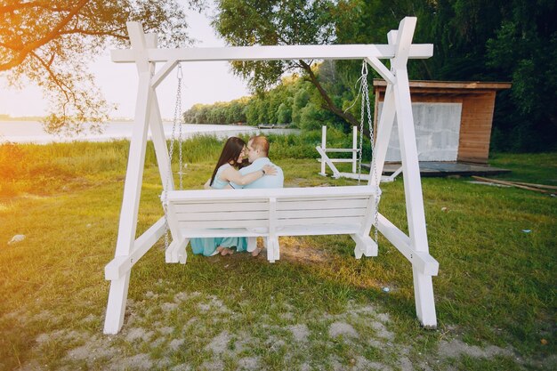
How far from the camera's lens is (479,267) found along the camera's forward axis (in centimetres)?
399

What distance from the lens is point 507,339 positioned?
2.75 meters

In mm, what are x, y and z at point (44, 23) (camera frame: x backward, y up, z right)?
(-9898, 4773, -6884)

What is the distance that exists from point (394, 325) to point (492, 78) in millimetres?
20248

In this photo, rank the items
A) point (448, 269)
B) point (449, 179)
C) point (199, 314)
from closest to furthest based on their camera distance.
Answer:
point (199, 314), point (448, 269), point (449, 179)

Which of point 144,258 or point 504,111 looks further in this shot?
point 504,111

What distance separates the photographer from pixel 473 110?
41.1 feet

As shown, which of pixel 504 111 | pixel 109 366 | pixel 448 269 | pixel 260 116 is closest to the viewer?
pixel 109 366

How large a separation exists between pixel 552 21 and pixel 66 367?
20563 millimetres

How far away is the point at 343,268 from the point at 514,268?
6.75 ft

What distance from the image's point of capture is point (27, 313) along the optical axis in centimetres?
315

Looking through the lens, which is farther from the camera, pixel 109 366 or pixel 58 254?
pixel 58 254

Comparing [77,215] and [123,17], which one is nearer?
[77,215]

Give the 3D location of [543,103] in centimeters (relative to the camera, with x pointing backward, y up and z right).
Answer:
(-1527, 372, 1204)

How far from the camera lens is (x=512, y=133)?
60.8 ft

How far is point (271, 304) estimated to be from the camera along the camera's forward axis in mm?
3242

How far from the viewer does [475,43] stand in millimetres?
18625

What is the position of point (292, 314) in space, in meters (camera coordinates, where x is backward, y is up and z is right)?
(-3.08, -1.18, 0.13)

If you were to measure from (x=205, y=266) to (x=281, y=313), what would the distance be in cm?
130

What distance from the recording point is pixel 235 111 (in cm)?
4762

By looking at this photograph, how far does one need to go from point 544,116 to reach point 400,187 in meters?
14.0

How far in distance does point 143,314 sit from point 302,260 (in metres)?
1.97

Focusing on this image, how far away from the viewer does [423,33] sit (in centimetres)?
1886
